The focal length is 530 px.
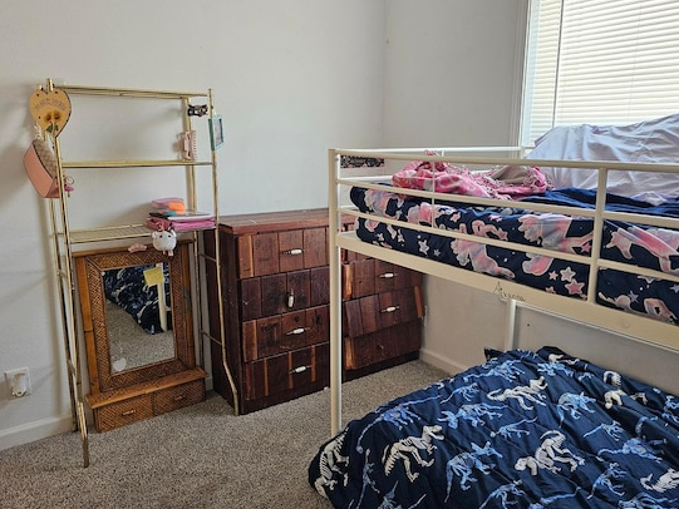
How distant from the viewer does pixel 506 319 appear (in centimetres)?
263

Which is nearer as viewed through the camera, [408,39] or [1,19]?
[1,19]

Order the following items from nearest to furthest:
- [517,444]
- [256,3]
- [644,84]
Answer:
1. [517,444]
2. [644,84]
3. [256,3]

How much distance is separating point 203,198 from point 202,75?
0.59 metres

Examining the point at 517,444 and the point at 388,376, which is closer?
the point at 517,444

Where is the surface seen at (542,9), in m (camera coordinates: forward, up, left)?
(2.41, 1.14, -0.94)

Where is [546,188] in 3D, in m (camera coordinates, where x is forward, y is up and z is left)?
(1.96, 0.25, -0.78)

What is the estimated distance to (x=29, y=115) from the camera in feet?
7.28

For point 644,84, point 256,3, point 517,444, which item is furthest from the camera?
point 256,3

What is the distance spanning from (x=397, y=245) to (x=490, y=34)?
146 cm

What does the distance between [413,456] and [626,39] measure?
1.86 metres

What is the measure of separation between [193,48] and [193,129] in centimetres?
38

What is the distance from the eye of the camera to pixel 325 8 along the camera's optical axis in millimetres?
2933

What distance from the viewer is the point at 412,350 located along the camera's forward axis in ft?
10.3

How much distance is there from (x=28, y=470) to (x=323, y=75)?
236cm

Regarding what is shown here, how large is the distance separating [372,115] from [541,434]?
2.15 metres

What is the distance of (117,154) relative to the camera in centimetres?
244

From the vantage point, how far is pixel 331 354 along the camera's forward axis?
2135 mm

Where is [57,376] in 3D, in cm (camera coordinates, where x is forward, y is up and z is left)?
(244, -55, 127)

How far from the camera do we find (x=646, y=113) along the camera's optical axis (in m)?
2.09

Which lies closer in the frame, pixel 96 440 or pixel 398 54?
pixel 96 440

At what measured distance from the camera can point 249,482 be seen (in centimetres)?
206

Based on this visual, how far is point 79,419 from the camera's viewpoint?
2.20m
